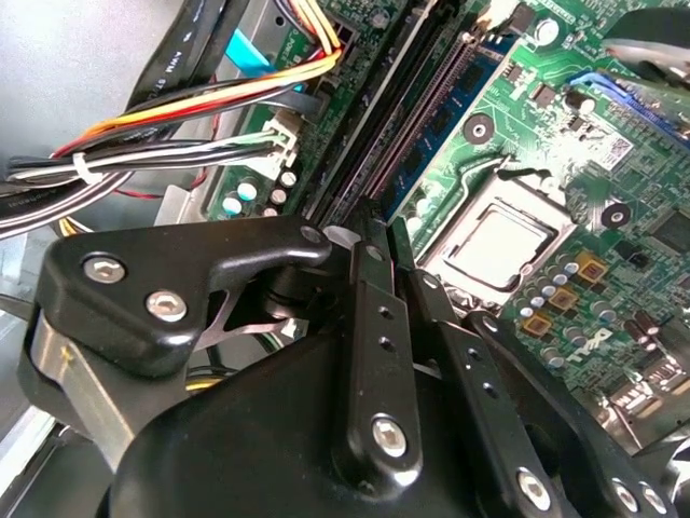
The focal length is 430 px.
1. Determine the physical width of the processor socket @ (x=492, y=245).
55 millimetres
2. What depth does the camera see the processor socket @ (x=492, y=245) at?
186 millimetres
